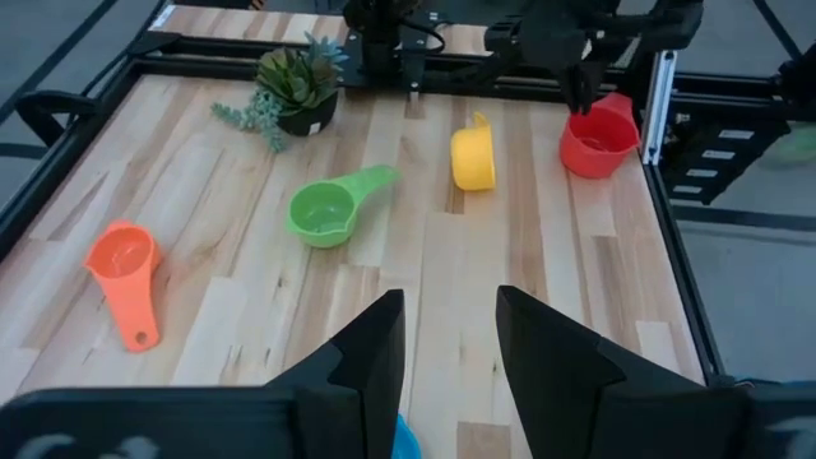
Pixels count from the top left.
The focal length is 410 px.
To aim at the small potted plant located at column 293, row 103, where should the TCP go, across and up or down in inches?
6.0 inches left / 1.3 inches up.
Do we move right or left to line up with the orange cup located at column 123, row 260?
Left.
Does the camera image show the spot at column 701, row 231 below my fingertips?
No.
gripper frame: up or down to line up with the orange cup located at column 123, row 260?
Down.
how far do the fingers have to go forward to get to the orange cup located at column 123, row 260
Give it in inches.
11.4 inches.
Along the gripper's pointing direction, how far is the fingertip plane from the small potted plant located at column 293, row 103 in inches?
16.5 inches.
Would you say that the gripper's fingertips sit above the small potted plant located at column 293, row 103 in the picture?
No.
